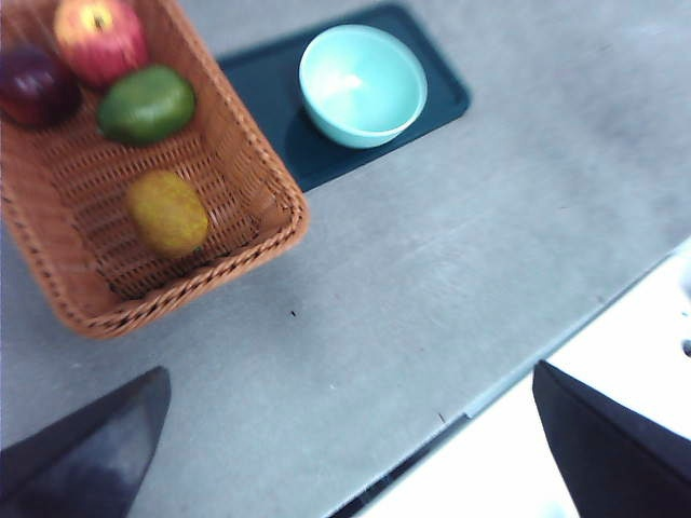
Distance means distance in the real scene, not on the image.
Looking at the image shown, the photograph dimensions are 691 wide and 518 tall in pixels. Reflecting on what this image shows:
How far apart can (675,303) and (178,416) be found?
510 millimetres

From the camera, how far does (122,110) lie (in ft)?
1.313

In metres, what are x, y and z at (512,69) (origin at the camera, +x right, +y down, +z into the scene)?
(0.194, -0.233, 0.603)

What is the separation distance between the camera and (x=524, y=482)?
16.71 inches

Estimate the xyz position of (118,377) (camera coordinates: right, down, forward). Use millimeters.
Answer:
(-183, 91, 382)

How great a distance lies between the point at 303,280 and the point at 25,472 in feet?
1.209

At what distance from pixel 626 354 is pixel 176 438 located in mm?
429

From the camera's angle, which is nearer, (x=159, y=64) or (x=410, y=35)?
(x=159, y=64)

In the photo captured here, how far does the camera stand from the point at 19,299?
1.263 ft

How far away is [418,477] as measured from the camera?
0.410 meters

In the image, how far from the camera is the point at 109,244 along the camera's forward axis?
16.01 inches

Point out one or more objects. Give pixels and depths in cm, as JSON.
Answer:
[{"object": "yellowish fruit", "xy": [167, 213], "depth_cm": 37.7}, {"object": "green fruit", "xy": [147, 105], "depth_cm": 40.4}, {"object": "red apple", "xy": [99, 38], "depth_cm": 39.3}, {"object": "mint-green bowl", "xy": [362, 84], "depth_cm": 52.2}, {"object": "dark purple fruit", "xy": [35, 84], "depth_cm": 38.4}]

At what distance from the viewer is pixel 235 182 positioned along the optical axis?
0.439 m

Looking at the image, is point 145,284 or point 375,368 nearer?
point 145,284

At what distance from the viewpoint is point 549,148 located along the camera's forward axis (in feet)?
1.878

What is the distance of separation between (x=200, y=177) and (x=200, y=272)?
117 mm

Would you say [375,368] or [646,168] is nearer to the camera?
[375,368]

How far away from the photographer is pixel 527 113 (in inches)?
22.96
